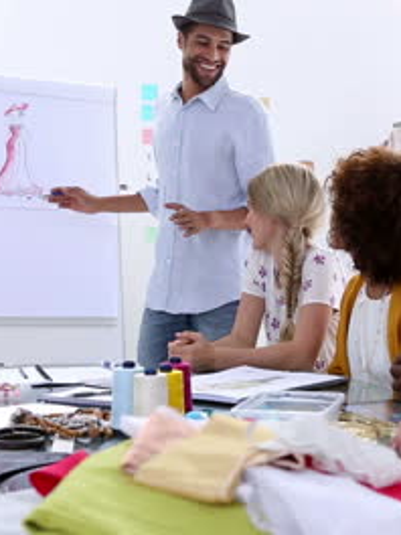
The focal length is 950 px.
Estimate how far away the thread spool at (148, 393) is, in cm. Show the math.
Opposite edges: (146, 369), (146, 416)
Real size: about 6.9 cm
Size in pixels = 416 - 369 = 47 px
Depth = focal length * real size / size in pixels = 950 * 6.9 / 47 = 139.5 cm
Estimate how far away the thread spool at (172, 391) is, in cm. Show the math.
Opposite edges: (169, 362), (180, 413)
Real size: about 7.7 cm
Size in pixels = sqrt((180 - 169)^2 + (413 - 362)^2) = 52 px
Depth = focal length * real size / size in pixels = 950 * 7.7 / 52 = 140.7 cm
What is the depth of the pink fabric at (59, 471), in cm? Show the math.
Opposite edges: (38, 494), (84, 450)
Real size: about 6.1 cm
Size in pixels = sqrt((84 - 38)^2 + (494 - 450)^2) = 64 px
Depth = focal length * real size / size in pixels = 950 * 6.1 / 64 = 90.5 cm
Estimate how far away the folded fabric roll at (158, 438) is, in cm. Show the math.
Opposite edges: (123, 469), (195, 422)
Real size: about 8.1 cm
Size in pixels = sqrt((195 - 123)^2 + (469 - 422)^2) = 86 px
Depth = focal length * real size / size in pixels = 950 * 8.1 / 86 = 89.5 cm
